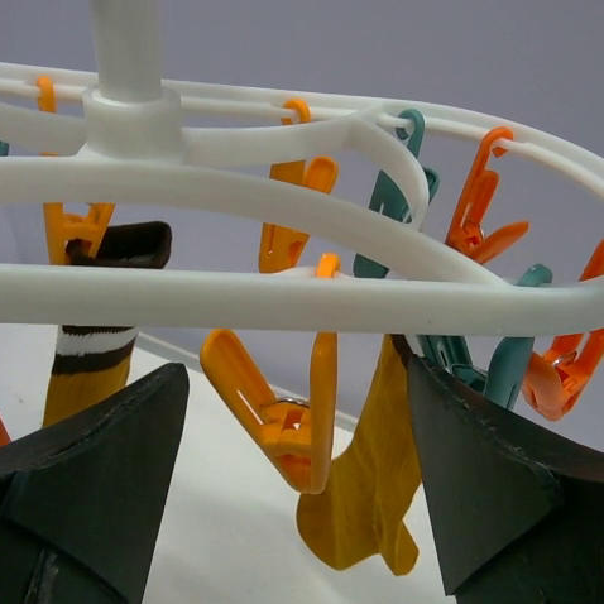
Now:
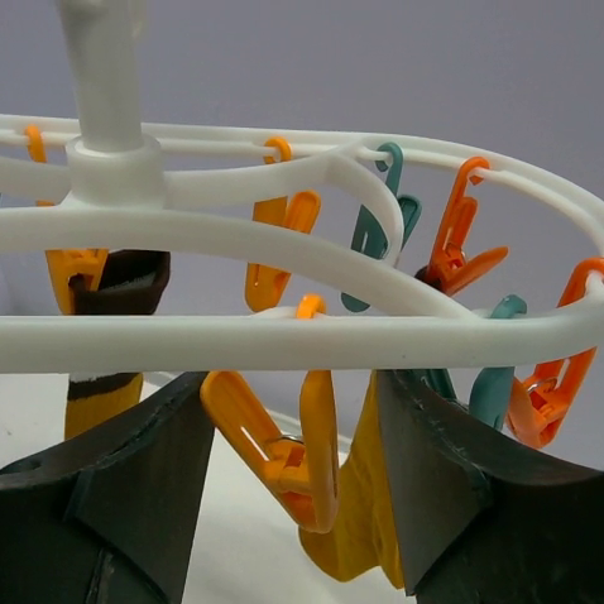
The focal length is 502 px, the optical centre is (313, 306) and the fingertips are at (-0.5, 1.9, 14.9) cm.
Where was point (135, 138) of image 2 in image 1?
[154, 89]
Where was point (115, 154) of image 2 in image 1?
[133, 104]
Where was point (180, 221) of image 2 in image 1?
[196, 176]
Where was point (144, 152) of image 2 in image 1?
[163, 104]
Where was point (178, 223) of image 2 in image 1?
[194, 178]
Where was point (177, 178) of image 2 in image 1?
[196, 135]
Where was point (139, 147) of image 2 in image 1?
[158, 98]
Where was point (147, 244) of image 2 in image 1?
[157, 200]
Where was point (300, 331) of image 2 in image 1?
[317, 290]
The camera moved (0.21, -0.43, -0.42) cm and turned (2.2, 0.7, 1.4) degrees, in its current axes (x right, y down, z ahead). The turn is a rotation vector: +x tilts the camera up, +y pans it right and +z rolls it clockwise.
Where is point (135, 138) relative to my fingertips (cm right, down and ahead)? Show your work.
In image 1: (154, 89)
Lens distortion: small
Corrected for the turn = (154, 89) rotated by (-2.2, -0.7, -1.4) degrees = (145, 115)
Parallax in y = 115 - 138 = -23 px
Pixels from centre = 115 - 306 = -191 px
Depth = (focal length * move down - pixels from centre * move ahead) / parallax = (502 * (-0.43) - (-191) * (-0.42)) / (-23) = (-215.86 - 80.22) / (-23) = -296.08 / (-23) = 12.9 cm
Right of the camera = (x - centre x) * depth / focal length = (135 - 313) * 12.9 / 502 = -4.6 cm
Down from the camera = (y - centre y) * depth / focal length = (138 - 306) * 12.9 / 502 = -4.3 cm
From the fingertips = (right, down, depth) - fingertips = (-4.6, -4.3, 12.9) - (-0.5, 1.9, 14.9) = (-4.1, -6.2, -2.0) cm
Is that point where the fingertips would close? no
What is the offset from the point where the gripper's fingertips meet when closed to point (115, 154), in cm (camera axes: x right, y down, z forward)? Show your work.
In image 1: (133, 104)
Lens distortion: small
Corrected for the turn = (133, 104) rotated by (-2.2, -0.7, -1.4) degrees = (124, 130)
Parallax in y = 130 - 154 = -24 px
Pixels from centre = 130 - 306 = -176 px
Depth = (focal length * move down - pixels from centre * move ahead) / parallax = (502 * (-0.43) - (-176) * (-0.42)) / (-24) = (-215.86 - 73.92) / (-24) = -289.78 / (-24) = 12.1 cm
Right of the camera = (x - centre x) * depth / focal length = (115 - 313) * 12.1 / 502 = -4.8 cm
Down from the camera = (y - centre y) * depth / focal length = (154 - 306) * 12.1 / 502 = -3.7 cm
From the fingertips = (right, down, depth) - fingertips = (-4.8, -3.7, 12.1) - (-0.5, 1.9, 14.9) = (-4.3, -5.6, -2.8) cm
Is that point where the fingertips would close? no
